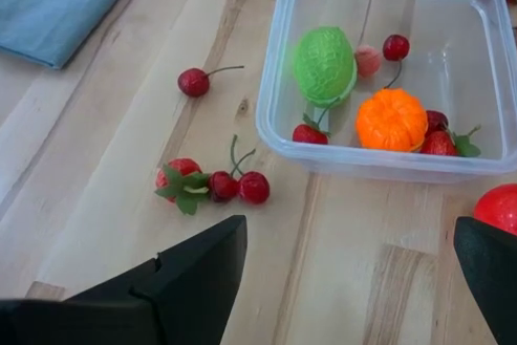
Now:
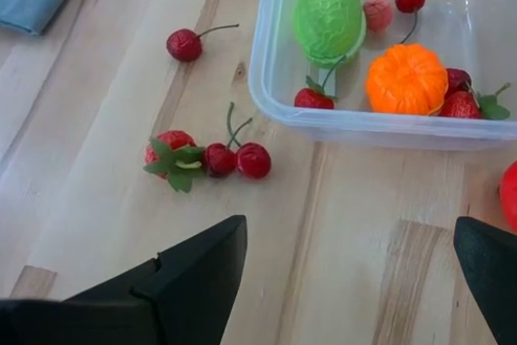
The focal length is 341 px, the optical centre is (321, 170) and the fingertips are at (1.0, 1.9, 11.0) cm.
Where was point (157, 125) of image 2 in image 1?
[166, 153]
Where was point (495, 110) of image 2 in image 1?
[468, 148]
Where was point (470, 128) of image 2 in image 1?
[446, 163]
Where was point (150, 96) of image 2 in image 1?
[160, 126]
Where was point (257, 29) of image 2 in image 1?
[264, 72]
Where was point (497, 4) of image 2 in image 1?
[470, 57]
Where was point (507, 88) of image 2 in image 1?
[477, 130]
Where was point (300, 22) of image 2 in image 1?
[300, 68]
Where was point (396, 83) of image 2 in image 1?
[383, 122]
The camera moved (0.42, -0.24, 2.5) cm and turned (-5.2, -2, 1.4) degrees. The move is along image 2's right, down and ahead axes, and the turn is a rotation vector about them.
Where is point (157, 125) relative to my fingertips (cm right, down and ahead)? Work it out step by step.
Same point in image 1: (166, 153)
Lens distortion: small
With the camera's turn undone = (166, 153) rotated by (5.2, 2, -1.4) degrees = (178, 126)
Disparity in x = 178 - 157 = 21 px
Pixels from centre = 178 - 321 = -143 px
Depth = (focal length * move right - pixels from centre * move ahead) / disparity = (341 * 0.42 - (-143) * 2.5) / 21 = (143.22 - (-357.5)) / 21 = 500.72 / 21 = 23.8 cm
Right of the camera = (x - centre x) * depth / focal length = (157 - 321) * 23.8 / 341 = -11.4 cm
Down from the camera = (y - centre y) * depth / focal length = (125 - 170) * 23.8 / 341 = -3.1 cm
From the fingertips = (right, down, depth) - fingertips = (-11.4, -3.1, 23.8) - (1.0, 1.9, 11.0) = (-12.4, -5.0, 12.8) cm
Between the fingers? no
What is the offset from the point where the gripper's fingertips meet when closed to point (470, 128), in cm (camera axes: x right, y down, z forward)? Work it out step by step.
Same point in image 1: (446, 163)
Lens distortion: small, but the parallax is too slight for a reliable depth
Estimated depth ~ 16.8 cm
Right of the camera = (x - centre x) * depth / focal length = (470 - 321) * 16.8 / 341 = 7.3 cm
Down from the camera = (y - centre y) * depth / focal length = (128 - 170) * 16.8 / 341 = -2.1 cm
From the fingertips = (right, down, depth) - fingertips = (7.3, -2.1, 16.8) - (1.0, 1.9, 11.0) = (6.3, -4.0, 5.8) cm
Between the fingers? no
